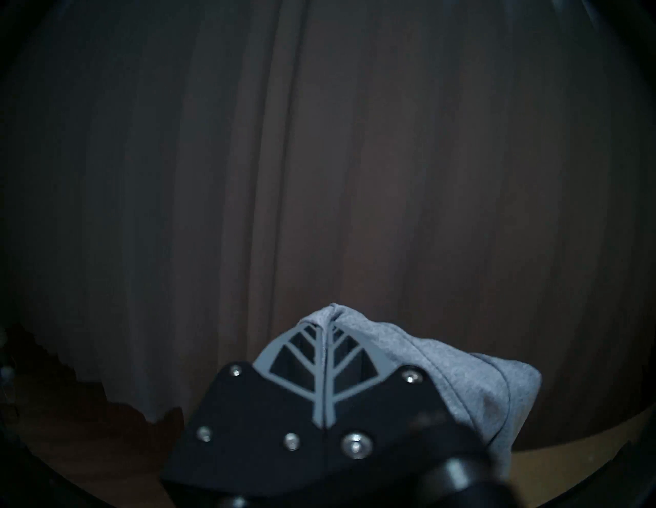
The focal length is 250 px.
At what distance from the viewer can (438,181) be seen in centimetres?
71.4

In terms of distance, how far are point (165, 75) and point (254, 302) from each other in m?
0.81

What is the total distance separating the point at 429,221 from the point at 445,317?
1.081 ft

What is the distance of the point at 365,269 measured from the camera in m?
0.76

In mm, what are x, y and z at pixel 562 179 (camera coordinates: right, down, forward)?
(735, -227, 636)

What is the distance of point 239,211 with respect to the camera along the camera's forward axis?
739 millimetres

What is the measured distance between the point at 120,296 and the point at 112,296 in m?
0.05

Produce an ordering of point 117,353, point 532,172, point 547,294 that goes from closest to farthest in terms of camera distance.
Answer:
point 532,172 < point 547,294 < point 117,353

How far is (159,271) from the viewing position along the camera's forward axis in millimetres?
823

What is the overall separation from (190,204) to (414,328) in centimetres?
84.1

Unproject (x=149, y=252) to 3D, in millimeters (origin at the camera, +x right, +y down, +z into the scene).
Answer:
(-602, -1, 806)

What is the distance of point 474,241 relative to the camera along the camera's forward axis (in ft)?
2.44

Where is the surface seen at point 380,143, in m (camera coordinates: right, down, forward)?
(0.159, -0.310, 0.688)

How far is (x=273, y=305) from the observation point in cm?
77.7

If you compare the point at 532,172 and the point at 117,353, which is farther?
the point at 117,353

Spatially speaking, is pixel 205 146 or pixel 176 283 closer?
pixel 205 146

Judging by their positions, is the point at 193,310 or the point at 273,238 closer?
the point at 273,238

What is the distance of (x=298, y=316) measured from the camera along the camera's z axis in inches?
31.06

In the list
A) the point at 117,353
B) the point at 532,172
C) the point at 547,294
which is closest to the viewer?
the point at 532,172

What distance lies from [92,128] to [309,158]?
2.742 ft

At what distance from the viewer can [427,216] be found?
2.426 ft

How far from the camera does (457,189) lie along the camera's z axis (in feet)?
2.34

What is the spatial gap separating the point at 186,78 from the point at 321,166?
1.789 feet
